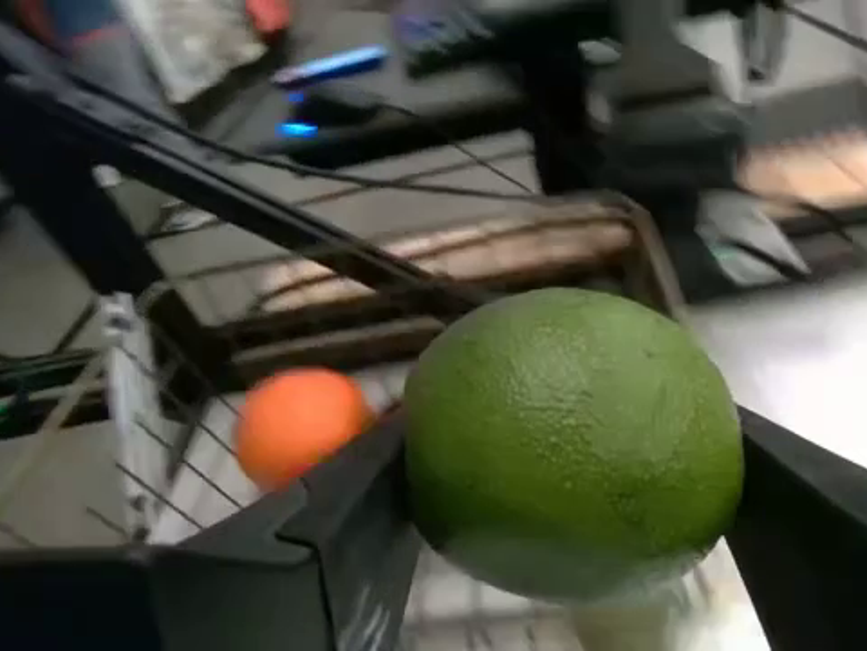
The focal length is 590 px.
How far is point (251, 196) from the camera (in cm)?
33.7
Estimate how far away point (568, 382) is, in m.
0.079
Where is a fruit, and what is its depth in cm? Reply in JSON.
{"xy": [443, 480], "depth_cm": 8.1}
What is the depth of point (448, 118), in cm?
63.5
